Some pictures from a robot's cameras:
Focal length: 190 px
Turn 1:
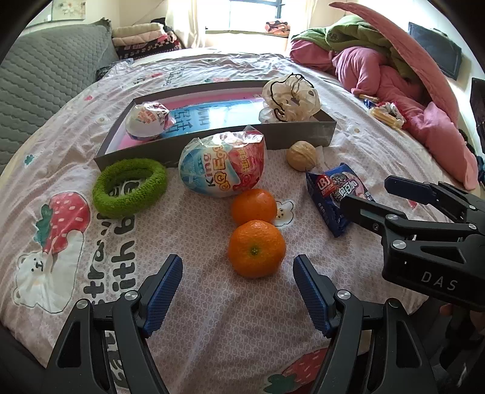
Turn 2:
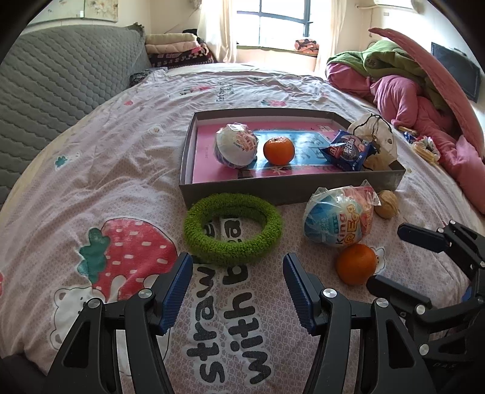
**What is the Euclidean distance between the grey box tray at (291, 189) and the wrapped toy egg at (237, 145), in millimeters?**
72 millimetres.

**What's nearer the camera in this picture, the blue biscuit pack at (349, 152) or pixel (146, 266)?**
Pixel (146, 266).

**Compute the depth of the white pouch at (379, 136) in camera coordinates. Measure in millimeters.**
203 millimetres.

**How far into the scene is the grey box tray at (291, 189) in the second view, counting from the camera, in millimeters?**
180 millimetres.

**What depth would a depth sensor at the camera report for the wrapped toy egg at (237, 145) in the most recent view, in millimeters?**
189 millimetres.

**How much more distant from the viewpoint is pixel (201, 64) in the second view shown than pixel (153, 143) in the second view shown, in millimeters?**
1139 millimetres.

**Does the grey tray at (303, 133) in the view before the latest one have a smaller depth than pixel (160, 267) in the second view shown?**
No.

